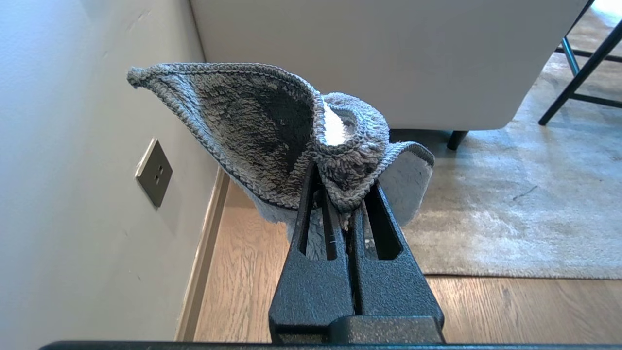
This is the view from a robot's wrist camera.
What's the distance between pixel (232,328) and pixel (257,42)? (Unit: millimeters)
654 mm
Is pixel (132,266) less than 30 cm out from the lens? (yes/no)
no
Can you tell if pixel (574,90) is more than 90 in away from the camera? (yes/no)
no
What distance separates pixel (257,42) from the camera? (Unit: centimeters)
72.5 cm
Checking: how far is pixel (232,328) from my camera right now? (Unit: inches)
28.1 in
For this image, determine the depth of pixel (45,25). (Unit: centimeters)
30.8 cm
